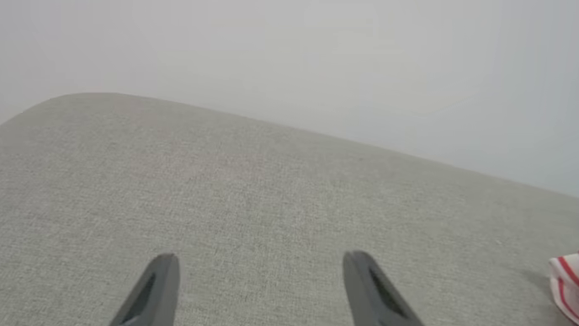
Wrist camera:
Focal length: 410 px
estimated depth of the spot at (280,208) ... 30.5 centimeters
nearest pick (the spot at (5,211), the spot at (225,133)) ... the spot at (5,211)
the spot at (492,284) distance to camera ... 27.9 centimeters
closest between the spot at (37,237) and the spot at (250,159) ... the spot at (37,237)
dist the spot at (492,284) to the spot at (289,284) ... 14.2 centimeters
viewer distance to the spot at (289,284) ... 24.3 centimeters
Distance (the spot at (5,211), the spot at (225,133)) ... 20.1 centimeters
